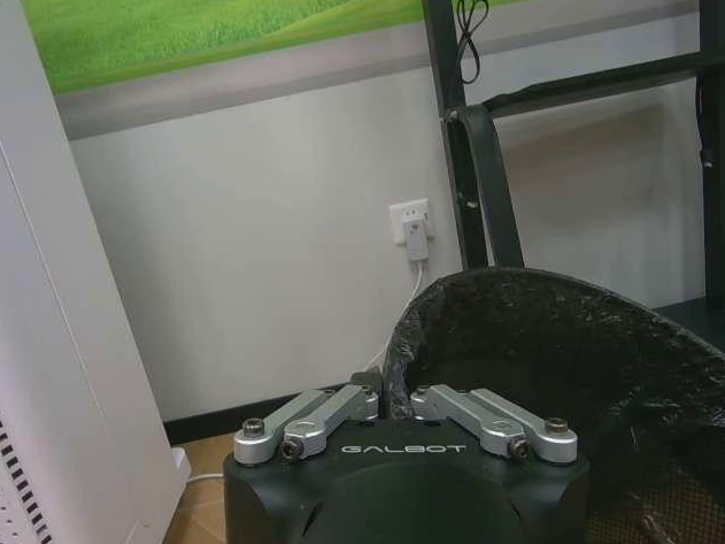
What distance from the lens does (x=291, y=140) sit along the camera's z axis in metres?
0.92

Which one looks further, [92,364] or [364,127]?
[364,127]

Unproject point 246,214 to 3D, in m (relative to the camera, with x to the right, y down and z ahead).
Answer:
(-0.242, -0.119, 0.943)

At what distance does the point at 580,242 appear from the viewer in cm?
100.9

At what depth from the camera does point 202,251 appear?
953mm

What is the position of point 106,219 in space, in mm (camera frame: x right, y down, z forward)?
(-525, -108, 925)

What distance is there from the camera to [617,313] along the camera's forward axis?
10.84 inches

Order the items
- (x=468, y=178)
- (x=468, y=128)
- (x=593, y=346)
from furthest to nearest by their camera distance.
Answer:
(x=468, y=178) > (x=468, y=128) > (x=593, y=346)

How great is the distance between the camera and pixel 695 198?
39.63 inches

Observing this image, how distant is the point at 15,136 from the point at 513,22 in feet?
2.84

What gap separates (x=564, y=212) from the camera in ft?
3.25

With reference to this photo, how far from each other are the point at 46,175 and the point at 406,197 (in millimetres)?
626

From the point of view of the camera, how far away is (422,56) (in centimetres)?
90.0

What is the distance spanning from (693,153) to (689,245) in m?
0.21

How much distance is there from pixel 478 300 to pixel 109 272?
24.47 inches

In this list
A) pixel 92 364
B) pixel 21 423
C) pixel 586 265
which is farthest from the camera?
pixel 586 265

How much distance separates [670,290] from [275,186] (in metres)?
0.94

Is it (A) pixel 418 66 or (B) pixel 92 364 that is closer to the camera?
(B) pixel 92 364

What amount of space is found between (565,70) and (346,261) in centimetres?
60.1

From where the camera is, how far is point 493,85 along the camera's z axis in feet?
3.03

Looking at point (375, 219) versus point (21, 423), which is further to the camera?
point (375, 219)

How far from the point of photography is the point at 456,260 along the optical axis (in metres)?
0.99

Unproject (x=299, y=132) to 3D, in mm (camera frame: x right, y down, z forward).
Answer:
(-128, -280, 915)
